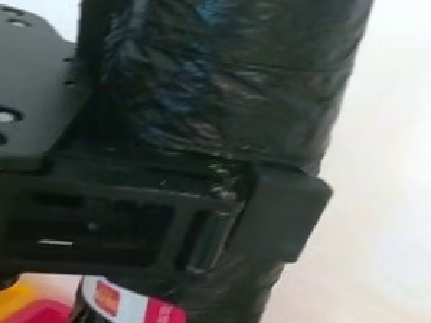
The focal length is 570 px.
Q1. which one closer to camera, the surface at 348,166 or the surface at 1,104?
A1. The surface at 1,104.

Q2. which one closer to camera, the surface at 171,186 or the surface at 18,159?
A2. The surface at 18,159.

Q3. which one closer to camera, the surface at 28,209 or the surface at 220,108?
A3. The surface at 28,209.

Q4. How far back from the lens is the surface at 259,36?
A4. Approximately 114 millimeters.

